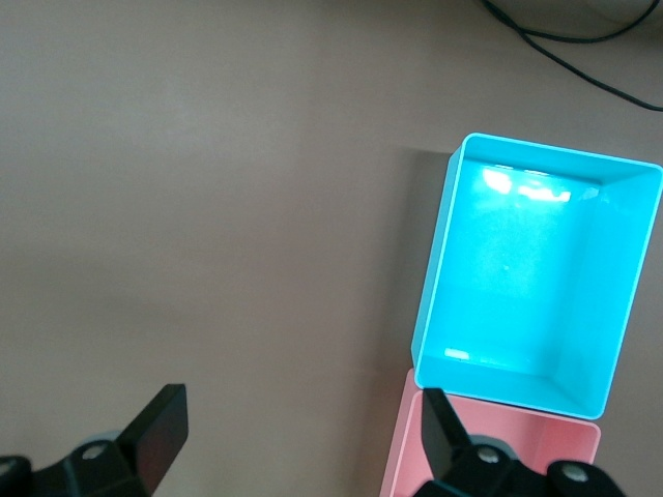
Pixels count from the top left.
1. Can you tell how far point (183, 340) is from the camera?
61 centimeters.
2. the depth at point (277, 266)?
59 centimeters.
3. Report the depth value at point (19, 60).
58 centimeters.
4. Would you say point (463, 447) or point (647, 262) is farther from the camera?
Point (647, 262).
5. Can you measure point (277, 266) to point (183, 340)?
19 centimeters.
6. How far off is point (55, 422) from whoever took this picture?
63 centimeters.
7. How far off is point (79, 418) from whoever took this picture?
63 centimeters.
